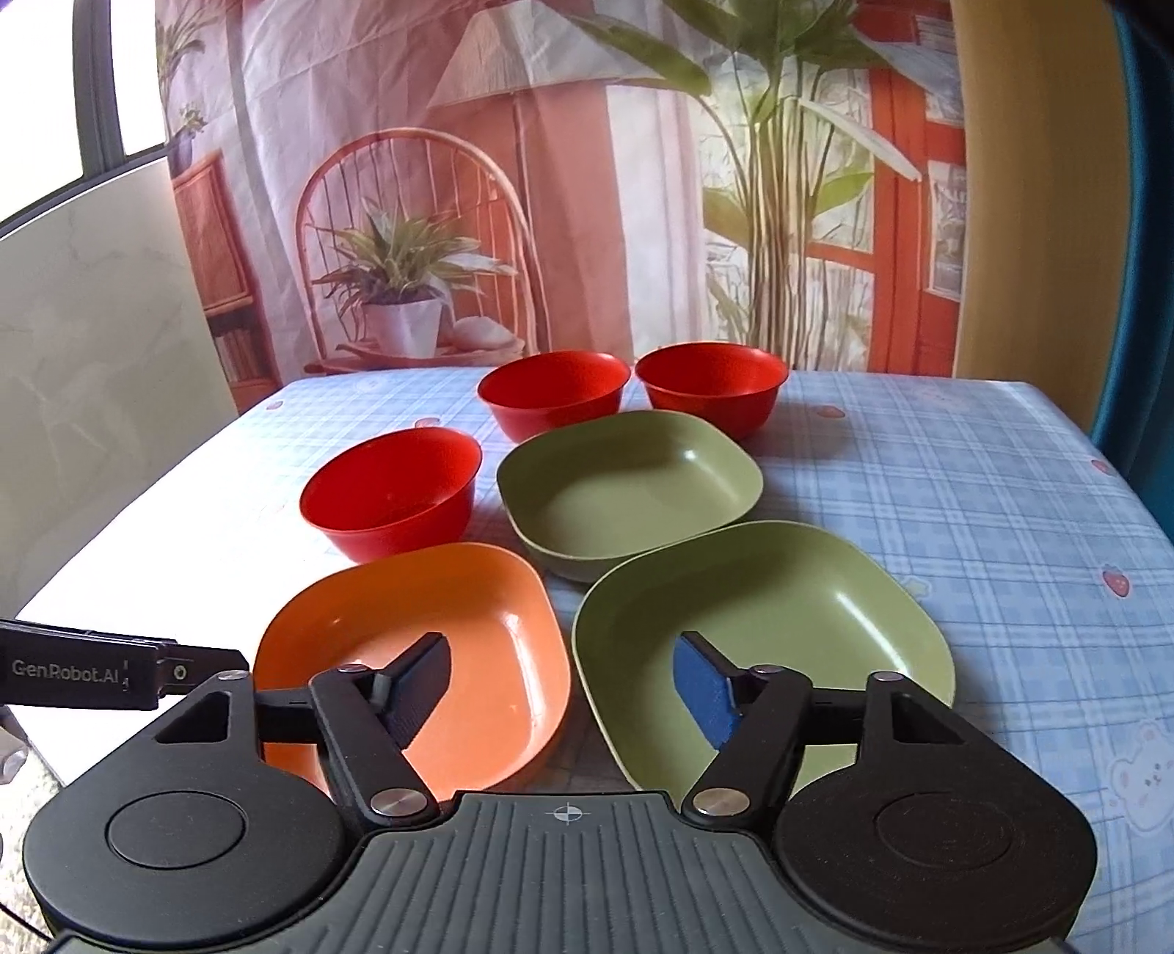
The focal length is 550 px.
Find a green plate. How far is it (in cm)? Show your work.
Position in the image: (593, 494)
Edge pixels: (515, 529), (729, 439)
Apparent size = √((729 - 515)² + (529 - 439)²) = 232 px
Real size ≈ 14.9 cm
Distance from the camera = focal length × real size / apparent size = 550 × 14.9 / 232 = 35.3 cm
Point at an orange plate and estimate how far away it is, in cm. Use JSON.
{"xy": [499, 713], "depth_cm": 23.5}
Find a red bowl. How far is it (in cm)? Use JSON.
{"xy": [397, 492], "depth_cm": 38.0}
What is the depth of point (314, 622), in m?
0.242
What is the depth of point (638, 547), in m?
0.315
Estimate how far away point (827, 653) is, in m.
0.228
